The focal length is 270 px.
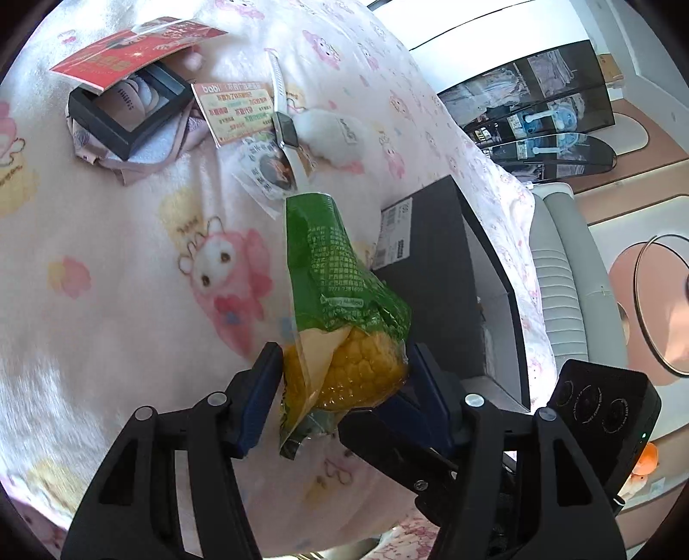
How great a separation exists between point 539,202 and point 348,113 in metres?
1.462

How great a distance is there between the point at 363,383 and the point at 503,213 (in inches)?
47.46

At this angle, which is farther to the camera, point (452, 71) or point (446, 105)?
point (446, 105)

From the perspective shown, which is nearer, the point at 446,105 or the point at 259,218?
the point at 259,218

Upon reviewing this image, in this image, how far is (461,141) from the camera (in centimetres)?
99.5

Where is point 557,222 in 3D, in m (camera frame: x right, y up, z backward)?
(1.206, 0.325, -1.089)

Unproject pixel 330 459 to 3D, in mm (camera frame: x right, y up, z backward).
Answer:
(-8, -127, -157)

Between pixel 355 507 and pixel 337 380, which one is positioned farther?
pixel 355 507

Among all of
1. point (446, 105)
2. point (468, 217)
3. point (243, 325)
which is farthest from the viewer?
point (446, 105)

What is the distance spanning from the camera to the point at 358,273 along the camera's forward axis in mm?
118

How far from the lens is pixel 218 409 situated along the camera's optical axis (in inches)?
2.69

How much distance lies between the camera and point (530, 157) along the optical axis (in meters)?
1.633

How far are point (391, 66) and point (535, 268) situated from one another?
1.025 metres

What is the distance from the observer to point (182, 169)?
144mm

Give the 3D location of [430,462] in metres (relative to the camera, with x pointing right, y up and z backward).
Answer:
(0.032, -0.066, -0.075)

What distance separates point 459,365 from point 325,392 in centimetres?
11.3

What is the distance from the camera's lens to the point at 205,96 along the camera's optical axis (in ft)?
0.432

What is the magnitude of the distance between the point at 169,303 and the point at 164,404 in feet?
0.178

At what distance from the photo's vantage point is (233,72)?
0.591 ft

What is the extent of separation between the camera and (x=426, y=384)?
0.284 ft

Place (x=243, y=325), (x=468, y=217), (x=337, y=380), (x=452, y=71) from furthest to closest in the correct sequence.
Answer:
(x=452, y=71)
(x=468, y=217)
(x=243, y=325)
(x=337, y=380)

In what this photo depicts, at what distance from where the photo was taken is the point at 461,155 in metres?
0.909

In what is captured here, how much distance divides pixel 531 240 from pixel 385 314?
52.82 inches
